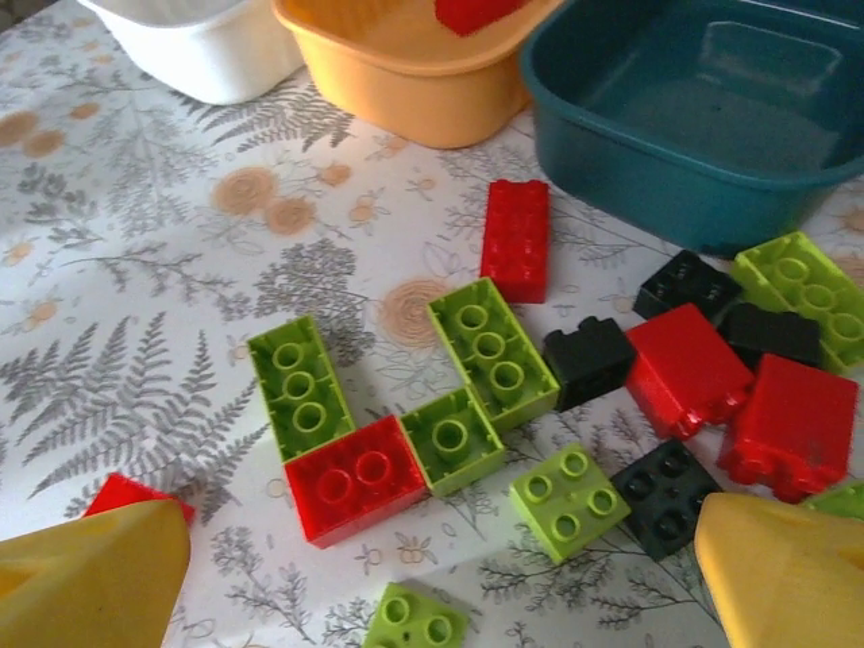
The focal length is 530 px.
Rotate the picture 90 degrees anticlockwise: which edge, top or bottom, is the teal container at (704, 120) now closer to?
Top.
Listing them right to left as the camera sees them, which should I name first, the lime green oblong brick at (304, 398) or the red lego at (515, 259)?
The red lego.
